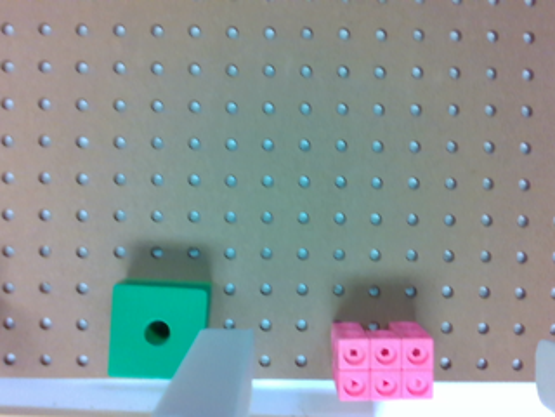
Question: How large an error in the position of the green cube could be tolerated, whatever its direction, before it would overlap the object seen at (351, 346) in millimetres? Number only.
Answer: 80

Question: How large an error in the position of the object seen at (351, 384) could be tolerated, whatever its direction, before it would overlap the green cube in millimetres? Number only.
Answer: 87

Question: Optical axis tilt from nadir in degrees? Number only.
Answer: 3

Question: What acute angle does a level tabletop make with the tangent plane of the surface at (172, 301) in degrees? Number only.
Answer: 1

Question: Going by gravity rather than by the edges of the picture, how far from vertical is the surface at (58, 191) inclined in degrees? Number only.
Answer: 90

